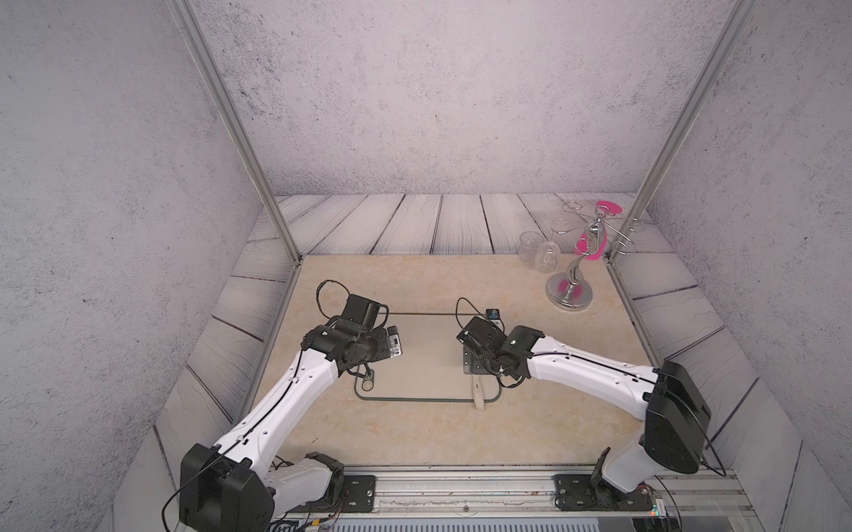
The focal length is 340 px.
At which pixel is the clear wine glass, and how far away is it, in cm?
(547, 255), 103.7 cm
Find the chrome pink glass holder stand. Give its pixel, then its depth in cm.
(564, 291), 111.8 cm
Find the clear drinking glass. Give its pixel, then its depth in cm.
(528, 240), 121.9 cm
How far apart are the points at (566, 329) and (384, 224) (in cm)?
69.3
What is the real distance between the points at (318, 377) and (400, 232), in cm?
76.4
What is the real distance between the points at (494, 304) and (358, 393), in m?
0.497
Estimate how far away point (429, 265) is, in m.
1.220
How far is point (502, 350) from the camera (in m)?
0.584
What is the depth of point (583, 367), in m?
0.510
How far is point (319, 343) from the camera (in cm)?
54.8
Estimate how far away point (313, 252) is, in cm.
127.4
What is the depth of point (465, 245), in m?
1.246
